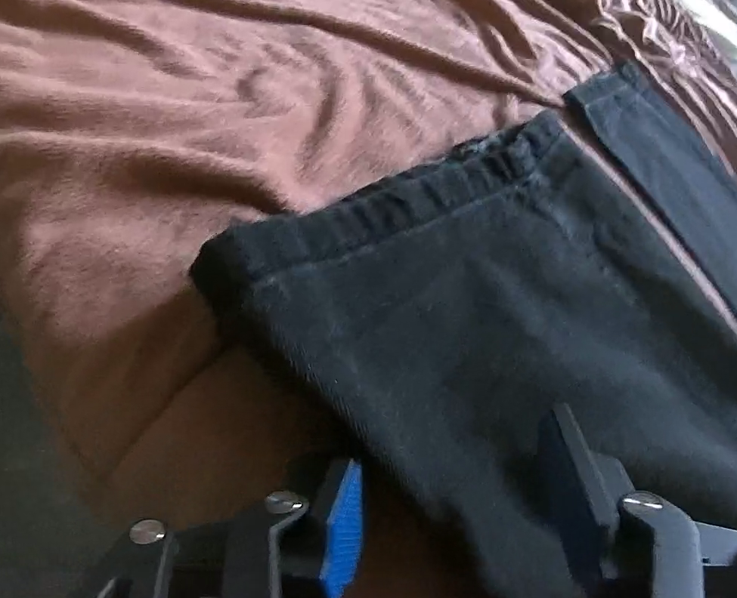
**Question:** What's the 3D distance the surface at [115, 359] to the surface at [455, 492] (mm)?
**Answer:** Estimated: 92 millimeters.

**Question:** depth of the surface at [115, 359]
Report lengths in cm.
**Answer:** Roughly 10.4 centimeters.

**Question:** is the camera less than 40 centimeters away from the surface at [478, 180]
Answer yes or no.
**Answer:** yes

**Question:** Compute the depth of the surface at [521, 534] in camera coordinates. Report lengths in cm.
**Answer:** The camera is 10.7 centimeters from the surface at [521, 534].

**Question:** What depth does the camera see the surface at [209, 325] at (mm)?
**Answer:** About 117 millimeters.

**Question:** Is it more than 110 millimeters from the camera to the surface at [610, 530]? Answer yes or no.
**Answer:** no

